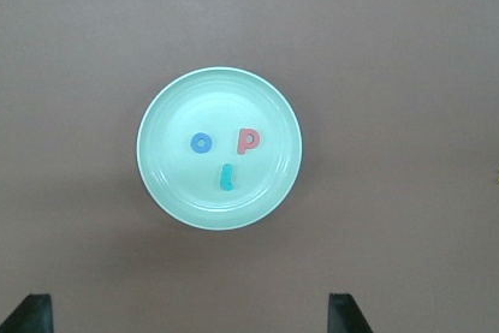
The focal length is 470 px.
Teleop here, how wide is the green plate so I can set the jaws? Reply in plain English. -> Probably around 7.7 inches.
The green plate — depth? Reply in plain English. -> Roughly 22.7 inches.
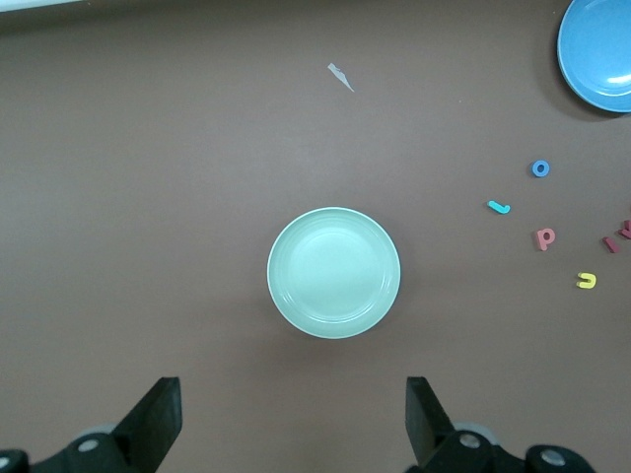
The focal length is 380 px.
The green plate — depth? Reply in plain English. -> Roughly 23.2 inches.
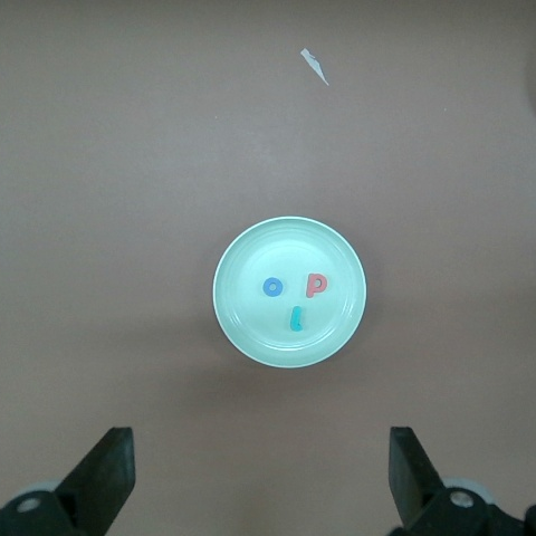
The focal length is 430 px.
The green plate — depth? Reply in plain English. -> Roughly 22.8 inches.
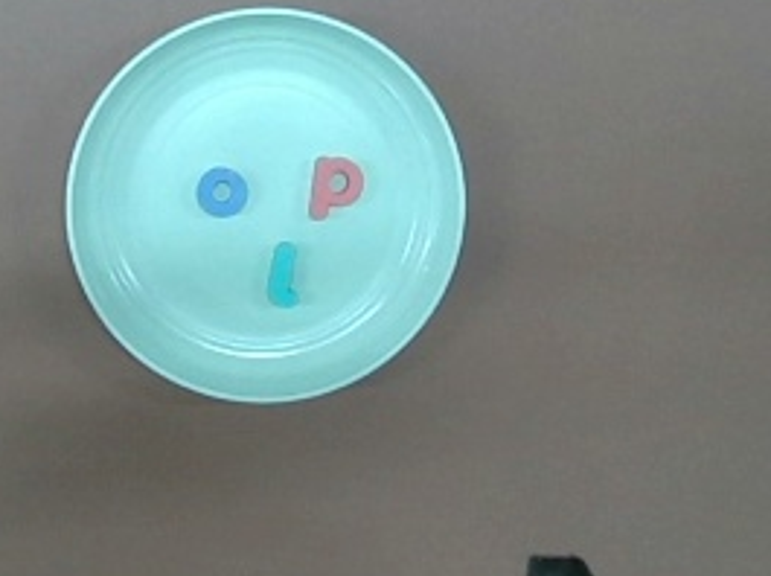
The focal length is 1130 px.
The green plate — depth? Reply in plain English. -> Roughly 22.8 inches.
